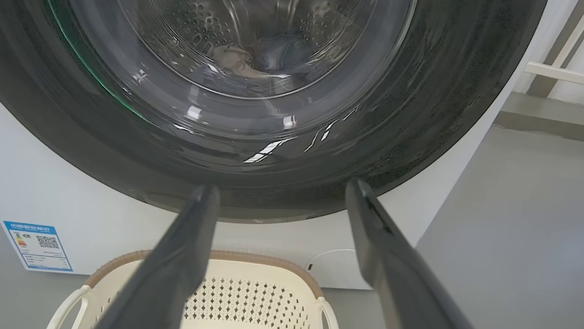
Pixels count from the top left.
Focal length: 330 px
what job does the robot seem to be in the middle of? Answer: doing the laundry
camera to the perforated steel drum near (185, 22) distance pls Answer: 11.6 inches.
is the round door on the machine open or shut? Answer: it looks shut.
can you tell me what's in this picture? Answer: a gripper's two dark fingers are in front of a white front-loading washing machine with a big round dark-rimmed door, and there's a cream basket with holes in it below.
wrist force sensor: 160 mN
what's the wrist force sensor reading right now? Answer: 160 mN
